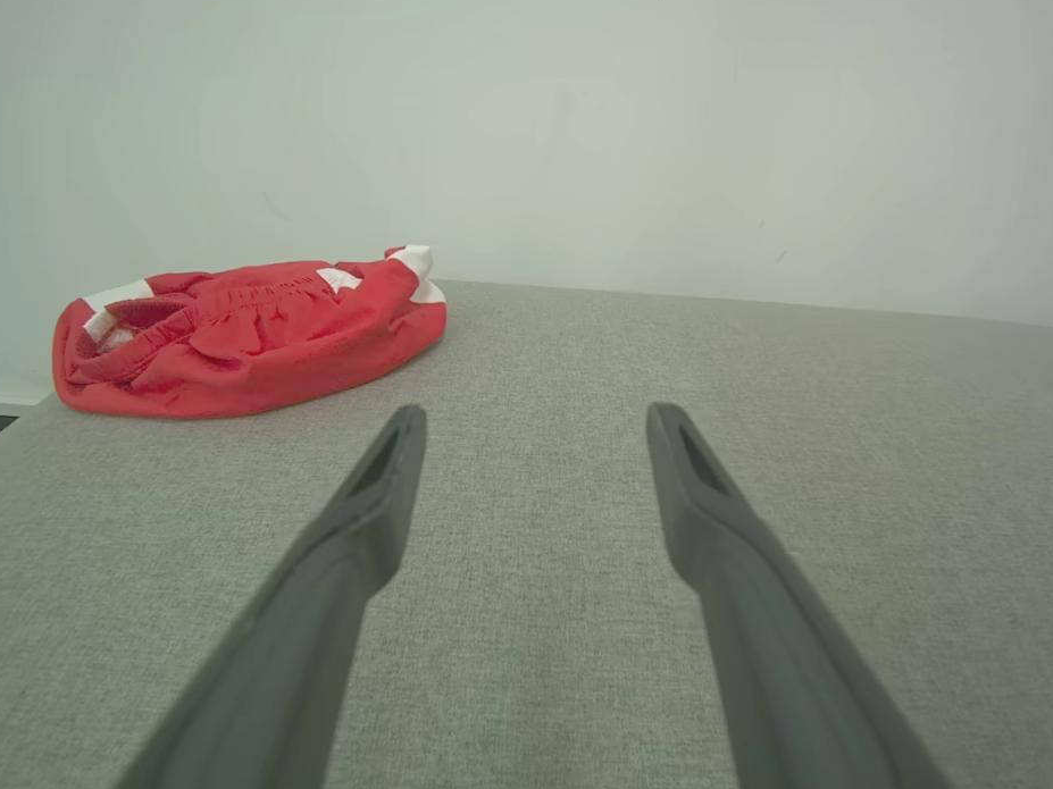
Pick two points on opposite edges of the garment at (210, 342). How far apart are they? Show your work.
Actual size ≈ 24.9 cm
Opposite edges: (53, 361), (446, 316)
Apparent size = sqrt((446 - 53)^2 + (361 - 316)^2) = 396 px
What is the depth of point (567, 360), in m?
0.359
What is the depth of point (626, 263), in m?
0.647
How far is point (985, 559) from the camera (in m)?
0.239
